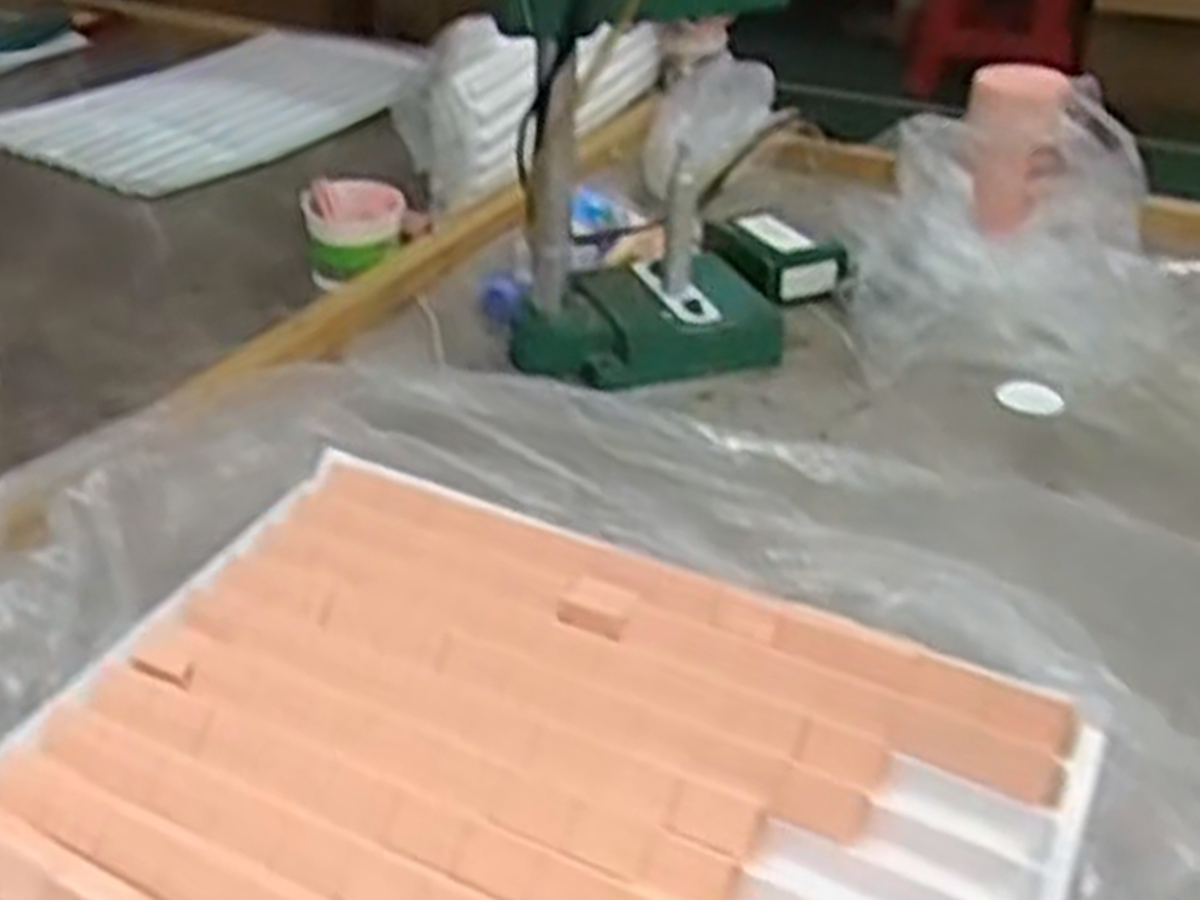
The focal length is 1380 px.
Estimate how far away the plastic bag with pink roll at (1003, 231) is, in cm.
107.8
